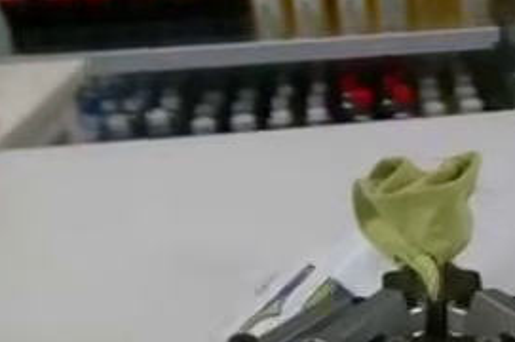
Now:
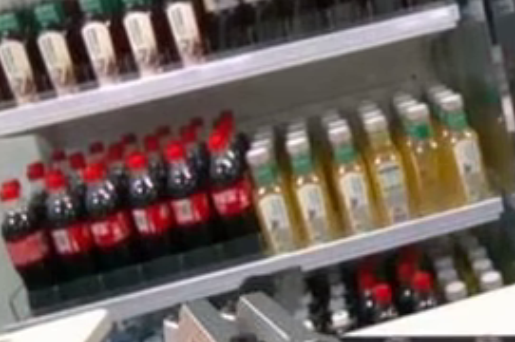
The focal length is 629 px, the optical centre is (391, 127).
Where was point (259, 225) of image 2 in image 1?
[249, 7]
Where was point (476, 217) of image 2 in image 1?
[469, 42]
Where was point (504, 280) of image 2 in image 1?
[484, 107]
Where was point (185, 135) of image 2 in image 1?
out of view
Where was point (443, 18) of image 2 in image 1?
out of view
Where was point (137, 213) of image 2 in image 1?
out of view
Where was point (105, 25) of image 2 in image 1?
out of view
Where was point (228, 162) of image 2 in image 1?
out of view
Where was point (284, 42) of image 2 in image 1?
out of view
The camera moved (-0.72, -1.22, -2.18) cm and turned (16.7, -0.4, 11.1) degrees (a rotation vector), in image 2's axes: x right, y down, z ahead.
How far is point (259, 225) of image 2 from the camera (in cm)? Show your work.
Match in image 1: (249, 7)
Lens distortion: small
Corrected for the turn = (249, 7) rotated by (-16.7, 0.4, -11.1) degrees = (252, 220)
Parallax in x = 252 - 259 = -7 px, too small to triangulate
Estimated depth ≈ 112.3 cm
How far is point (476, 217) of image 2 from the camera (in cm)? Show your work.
Match in image 1: (469, 42)
Lens distortion: small
Corrected for the turn = (469, 42) rotated by (-16.7, 0.4, -11.1) degrees = (473, 212)
Parallax in y = 212 - 217 = -5 px, too small to triangulate
Estimated depth ≈ 112.7 cm
